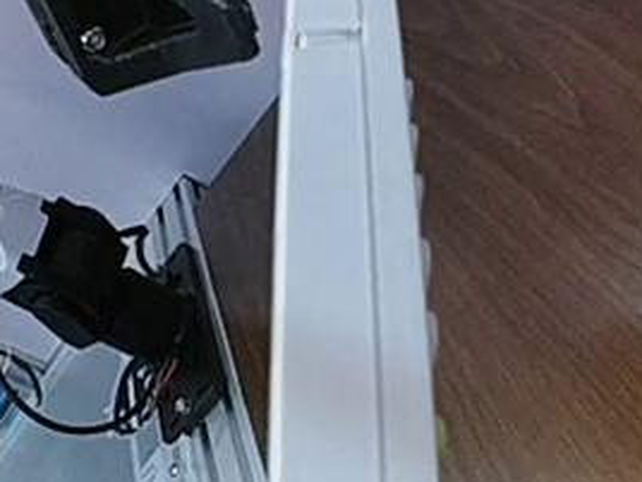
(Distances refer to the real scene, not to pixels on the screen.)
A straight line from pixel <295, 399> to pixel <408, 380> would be 0.010 m long.
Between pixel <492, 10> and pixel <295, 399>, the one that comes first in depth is pixel <295, 399>.
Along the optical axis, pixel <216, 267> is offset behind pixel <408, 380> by 0.586 m.
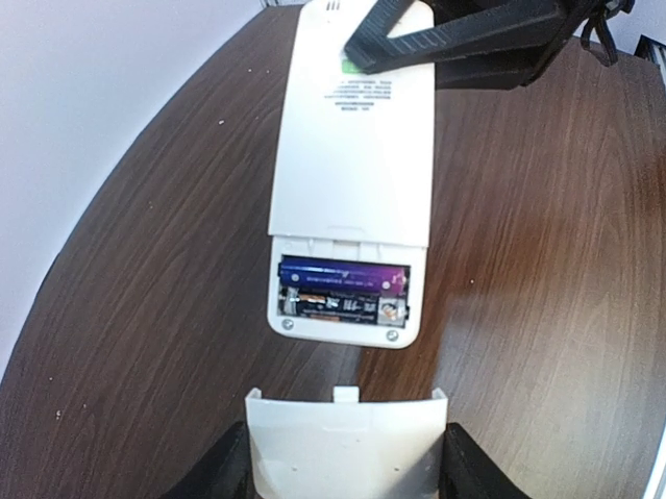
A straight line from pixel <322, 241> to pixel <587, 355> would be 0.222 m long.
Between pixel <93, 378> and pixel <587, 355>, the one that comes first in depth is pixel <587, 355>.
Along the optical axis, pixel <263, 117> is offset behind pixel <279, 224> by 0.282 m.
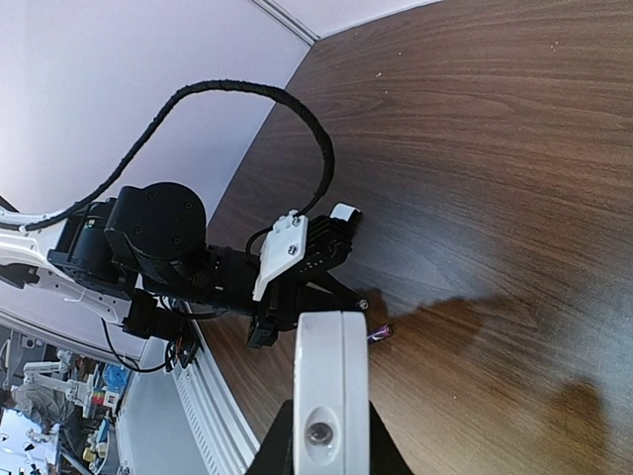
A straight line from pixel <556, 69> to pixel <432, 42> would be 0.214 m long.
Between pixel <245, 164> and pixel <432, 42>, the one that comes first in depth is pixel <432, 42>.
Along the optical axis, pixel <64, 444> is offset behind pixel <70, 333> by 1.544 m.
